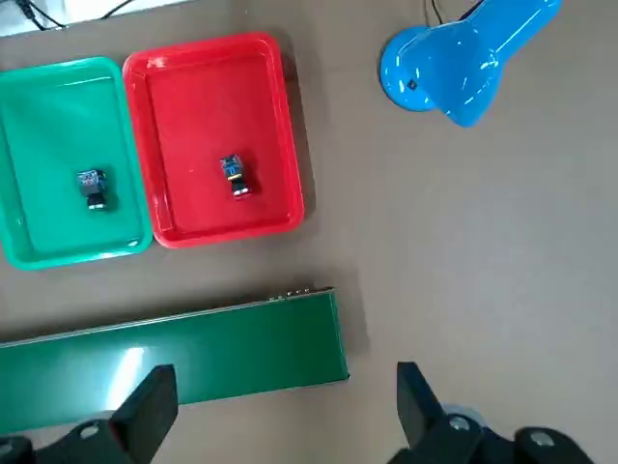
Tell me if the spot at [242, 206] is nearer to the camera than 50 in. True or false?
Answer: True
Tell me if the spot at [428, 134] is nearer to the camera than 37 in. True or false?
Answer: True
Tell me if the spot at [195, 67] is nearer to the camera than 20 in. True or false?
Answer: False
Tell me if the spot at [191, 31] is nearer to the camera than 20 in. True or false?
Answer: False
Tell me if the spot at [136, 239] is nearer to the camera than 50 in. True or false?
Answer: True
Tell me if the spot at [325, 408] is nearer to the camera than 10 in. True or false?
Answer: False
